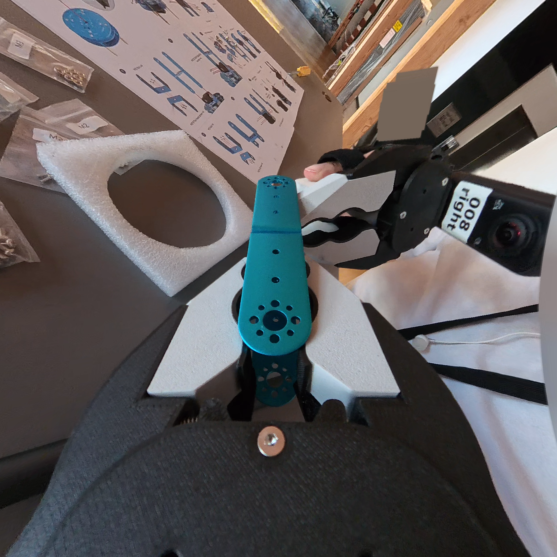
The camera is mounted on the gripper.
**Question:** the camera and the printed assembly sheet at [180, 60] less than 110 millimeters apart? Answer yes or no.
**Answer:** No

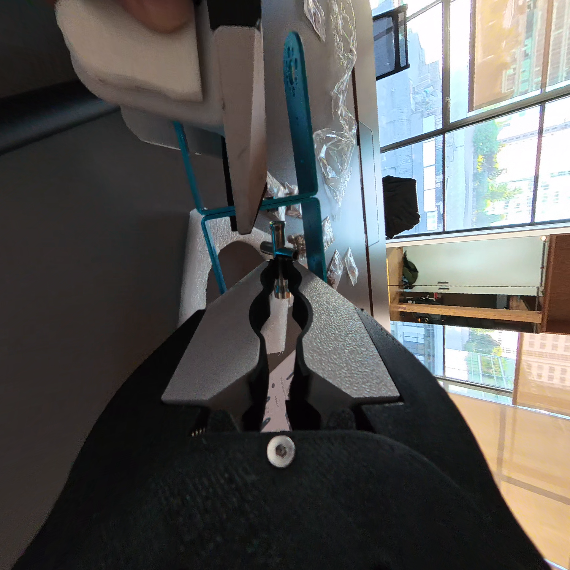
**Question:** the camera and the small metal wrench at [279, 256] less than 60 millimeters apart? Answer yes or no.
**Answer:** No

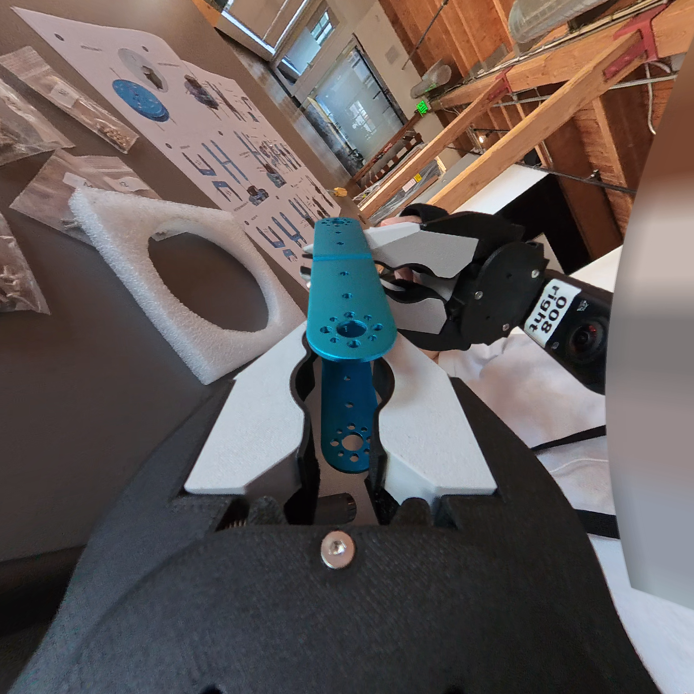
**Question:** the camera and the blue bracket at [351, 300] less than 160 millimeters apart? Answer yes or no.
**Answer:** Yes

